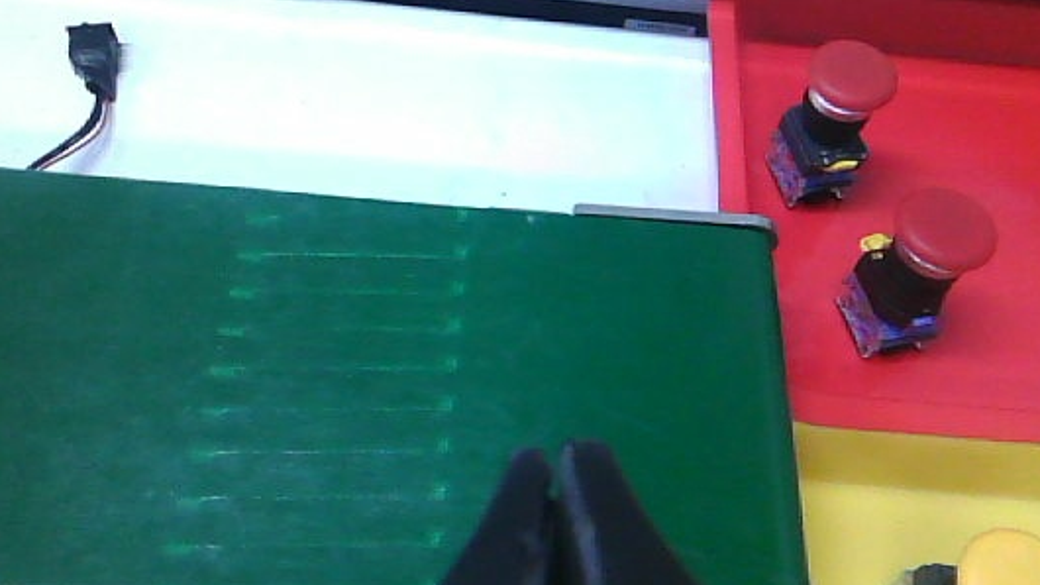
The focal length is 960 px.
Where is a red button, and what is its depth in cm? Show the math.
Location: (854, 75)
Edges: (809, 76), (895, 76)
Size in pixels = 895 - 809 = 86 px
Actual size ≈ 3.6 cm
Distance = focal length · actual size / size in pixels = 960 · 3.6 / 86 = 40.2 cm
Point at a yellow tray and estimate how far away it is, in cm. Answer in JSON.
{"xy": [893, 501], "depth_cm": 38.5}
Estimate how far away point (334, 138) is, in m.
0.462
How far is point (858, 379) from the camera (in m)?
0.413
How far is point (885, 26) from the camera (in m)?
0.508
